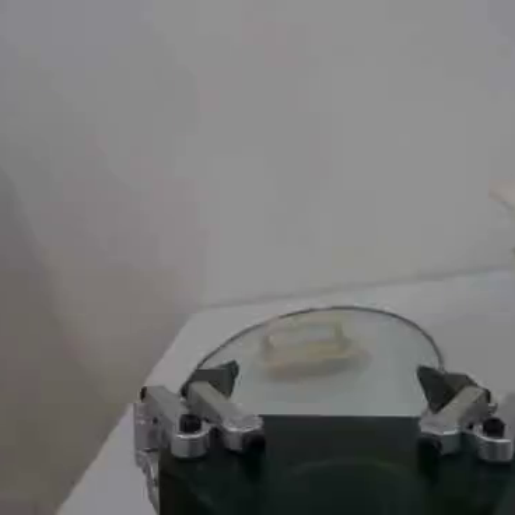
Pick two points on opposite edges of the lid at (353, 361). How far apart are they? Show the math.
Actual span ≈ 28.8 cm
Endpoints: (203, 361), (441, 361)
Span in pixels = 441 - 203 = 238 px
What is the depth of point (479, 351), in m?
0.485
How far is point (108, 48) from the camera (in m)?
0.593
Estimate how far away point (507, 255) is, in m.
0.639
